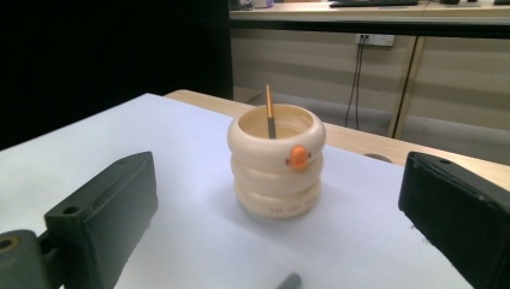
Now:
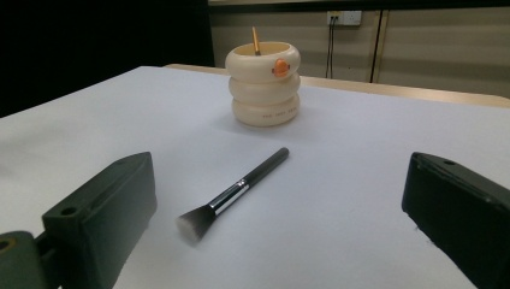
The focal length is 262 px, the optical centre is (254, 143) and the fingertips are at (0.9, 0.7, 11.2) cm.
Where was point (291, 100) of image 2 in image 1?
[310, 189]
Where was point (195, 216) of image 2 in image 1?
out of view
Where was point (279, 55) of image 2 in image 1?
[298, 139]
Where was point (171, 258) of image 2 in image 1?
out of view
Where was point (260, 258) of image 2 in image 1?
out of view
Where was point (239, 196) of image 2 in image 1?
out of view
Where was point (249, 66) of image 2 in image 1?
[256, 151]
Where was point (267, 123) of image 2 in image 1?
[277, 215]
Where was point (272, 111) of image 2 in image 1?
[283, 204]
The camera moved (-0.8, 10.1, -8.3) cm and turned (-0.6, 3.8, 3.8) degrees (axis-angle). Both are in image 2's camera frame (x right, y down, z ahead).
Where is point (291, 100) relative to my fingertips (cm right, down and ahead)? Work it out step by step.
In image 1: (310, 189)
Lens distortion: small
With the camera's turn undone = (310, 189) rotated by (0.6, -3.8, -3.8) degrees = (295, 182)
Parallax in y = 182 - 100 = 82 px
Pixels from centre = 182 - 143 = 39 px
Depth = (focal length · move down - pixels from centre · move ahead) / parallax = (262 · 10.1 - 39 · (-8.3)) / 82 = (2646.2 - (-323.7)) / 82 = 2969.9 / 82 = 36.2 cm
Right of the camera = (x - centre x) · depth / focal length = (291 - 254) · 36.2 / 262 = 5.1 cm
Down from the camera = (y - centre y) · depth / focal length = (100 - 143) · 36.2 / 262 = -5.9 cm
From the fingertips = (right, down, depth) - fingertips = (5.1, -5.9, 36.2) - (0.9, 0.7, 11.2) = (4.2, -6.6, 25.0) cm
Between the fingers? no
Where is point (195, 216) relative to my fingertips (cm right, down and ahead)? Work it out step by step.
In image 1: out of view, so can't triangulate
Depth by eye ≈ 22.4 cm
Right of the camera = (x - centre x) · depth / focal length = (195 - 254) · 22.4 / 262 = -5.0 cm
Down from the camera = (y - centre y) · depth / focal length = (216 - 143) · 22.4 / 262 = 6.2 cm
From the fingertips = (right, down, depth) - fingertips = (-5.0, 6.2, 22.4) - (0.9, 0.7, 11.2) = (-5.9, 5.5, 11.2) cm
Between the fingers? no
